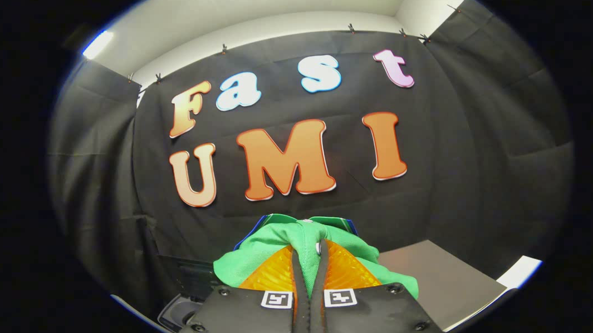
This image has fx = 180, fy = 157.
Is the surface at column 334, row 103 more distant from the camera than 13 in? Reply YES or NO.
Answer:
YES
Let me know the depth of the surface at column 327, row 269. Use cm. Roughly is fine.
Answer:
About 9 cm.
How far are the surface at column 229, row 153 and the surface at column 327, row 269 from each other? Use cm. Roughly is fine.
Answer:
Approximately 75 cm.
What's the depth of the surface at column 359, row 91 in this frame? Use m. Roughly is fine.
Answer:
About 0.70 m from the camera.
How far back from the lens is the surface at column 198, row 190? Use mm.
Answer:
The surface at column 198, row 190 sits about 772 mm away.
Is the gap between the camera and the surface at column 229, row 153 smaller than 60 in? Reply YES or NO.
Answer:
YES
